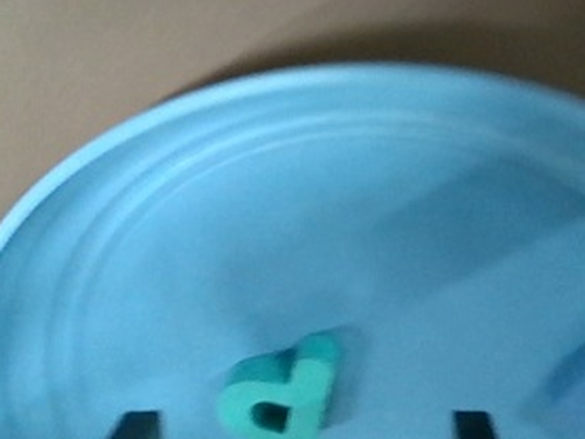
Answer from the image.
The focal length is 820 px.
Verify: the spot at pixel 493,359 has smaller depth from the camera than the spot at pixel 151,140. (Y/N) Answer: N
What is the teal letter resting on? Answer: The teal letter is on the blue plate.
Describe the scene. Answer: A large, round, light blue plate with a raised rim sits on a plain brown surface. A teal, letter-shaped piece lies on it near the bottom of the view, and part of a darker blue object shows at the right edge. Two dark gripper tips are visible along the bottom edge.
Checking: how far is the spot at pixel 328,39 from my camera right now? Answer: ~16.3 cm
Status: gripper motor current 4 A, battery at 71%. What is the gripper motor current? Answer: The gripper motor current is 4 A.
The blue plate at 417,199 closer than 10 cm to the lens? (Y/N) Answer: N
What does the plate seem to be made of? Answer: It looks like plastic.
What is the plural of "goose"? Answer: Geese
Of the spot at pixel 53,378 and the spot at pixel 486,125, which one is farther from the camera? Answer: The spot at pixel 53,378
